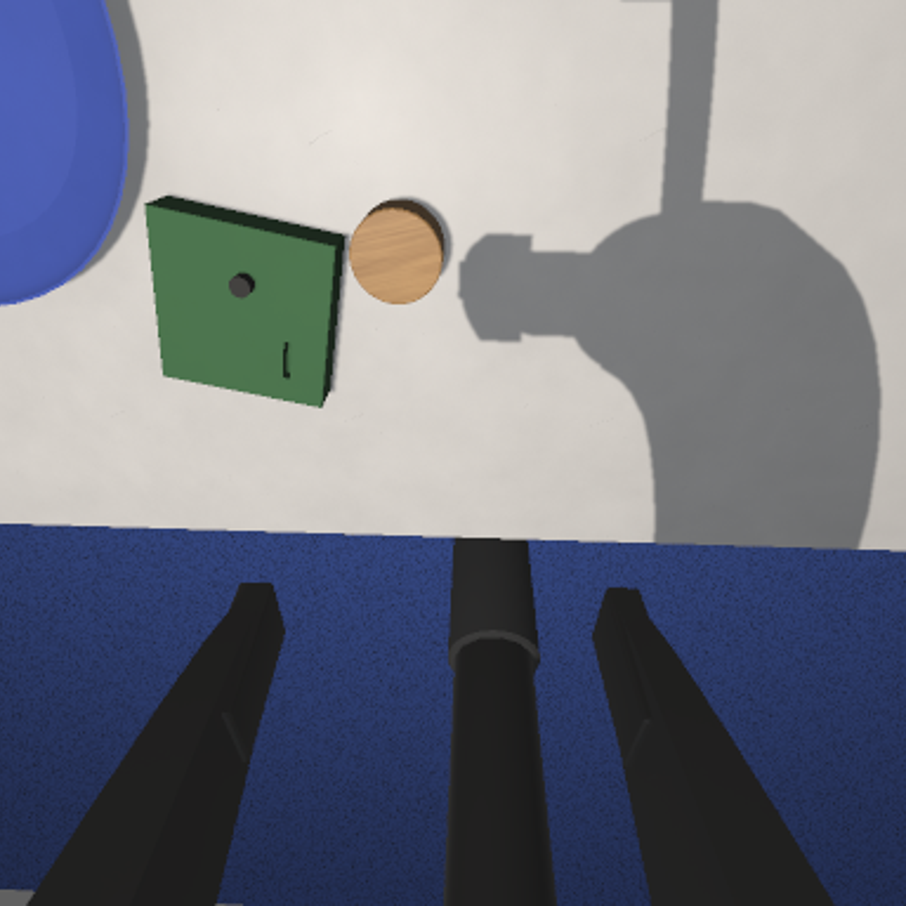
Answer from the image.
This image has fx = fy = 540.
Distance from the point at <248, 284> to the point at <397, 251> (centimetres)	8.7 cm
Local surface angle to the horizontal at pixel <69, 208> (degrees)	22 deg
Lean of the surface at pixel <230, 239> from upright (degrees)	90 deg
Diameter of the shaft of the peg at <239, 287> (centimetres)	1.2 cm
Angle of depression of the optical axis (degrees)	55 deg
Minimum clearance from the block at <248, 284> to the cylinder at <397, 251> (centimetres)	0.8 cm
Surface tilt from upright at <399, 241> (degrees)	90 deg
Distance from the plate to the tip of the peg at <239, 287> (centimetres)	0.9 cm
